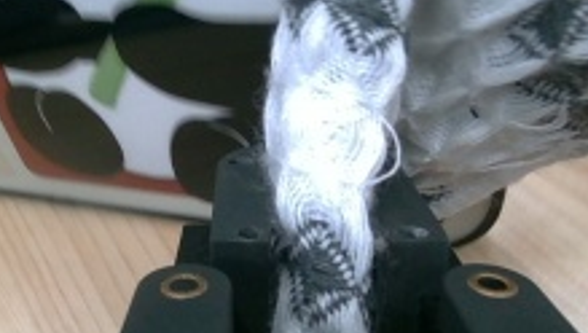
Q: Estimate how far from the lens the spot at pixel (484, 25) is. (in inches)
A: It's roughly 3.3 in from the lens.
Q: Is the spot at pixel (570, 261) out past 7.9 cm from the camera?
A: yep
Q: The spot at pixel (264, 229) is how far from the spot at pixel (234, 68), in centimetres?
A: Best guess: 7.4 cm.
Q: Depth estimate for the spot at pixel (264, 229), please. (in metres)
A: 0.080 m.
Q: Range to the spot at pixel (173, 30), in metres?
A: It's about 0.140 m away.
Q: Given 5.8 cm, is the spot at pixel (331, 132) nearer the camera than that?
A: nope
